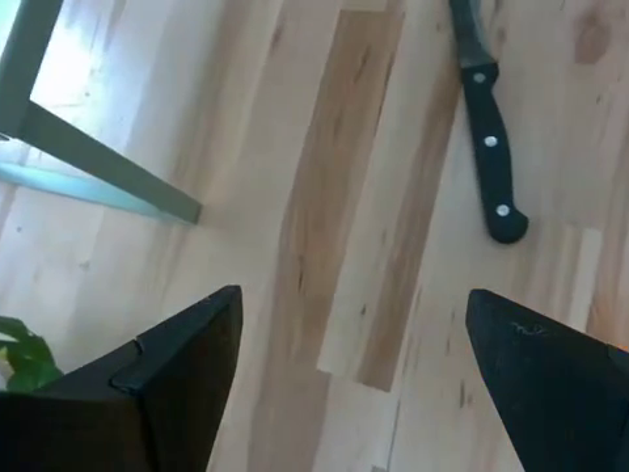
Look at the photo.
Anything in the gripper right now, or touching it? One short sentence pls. No, there's nothing between the gripper's fingers.
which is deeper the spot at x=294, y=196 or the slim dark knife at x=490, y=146 spot at x=294, y=196
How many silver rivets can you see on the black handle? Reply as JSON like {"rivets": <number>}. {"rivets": 3}
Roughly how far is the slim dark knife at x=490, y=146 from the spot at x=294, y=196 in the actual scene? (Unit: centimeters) 11.8
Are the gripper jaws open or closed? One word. Open
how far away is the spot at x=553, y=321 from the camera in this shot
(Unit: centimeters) 8.4
